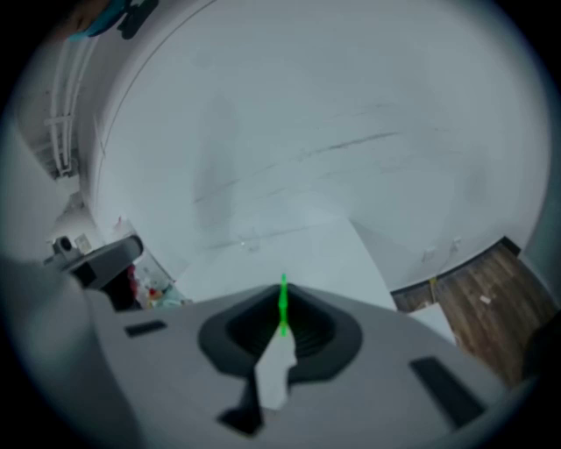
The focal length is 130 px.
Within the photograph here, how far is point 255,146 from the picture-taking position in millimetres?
474

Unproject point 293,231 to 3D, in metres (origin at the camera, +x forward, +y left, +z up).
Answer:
(0.610, -0.048, -0.046)

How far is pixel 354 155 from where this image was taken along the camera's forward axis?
42.4cm

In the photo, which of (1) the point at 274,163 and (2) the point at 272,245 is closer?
(1) the point at 274,163

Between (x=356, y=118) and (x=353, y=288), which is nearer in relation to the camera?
(x=353, y=288)

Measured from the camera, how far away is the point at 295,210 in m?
0.571

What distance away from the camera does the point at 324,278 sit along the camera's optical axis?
1.069ft

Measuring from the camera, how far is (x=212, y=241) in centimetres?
76.8

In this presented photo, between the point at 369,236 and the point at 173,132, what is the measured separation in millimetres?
1099

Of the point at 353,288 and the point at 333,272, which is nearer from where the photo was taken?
the point at 353,288

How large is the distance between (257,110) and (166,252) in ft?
4.438

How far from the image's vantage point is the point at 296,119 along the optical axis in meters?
0.404

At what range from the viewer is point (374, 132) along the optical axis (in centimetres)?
36.7

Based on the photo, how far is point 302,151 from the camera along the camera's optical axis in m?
0.455

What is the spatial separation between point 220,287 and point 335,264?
393mm

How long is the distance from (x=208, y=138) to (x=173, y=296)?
1.968 feet

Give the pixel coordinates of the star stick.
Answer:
(282, 302)

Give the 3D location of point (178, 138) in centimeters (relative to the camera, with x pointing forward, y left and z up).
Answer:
(49.0, 52.0, 41.4)
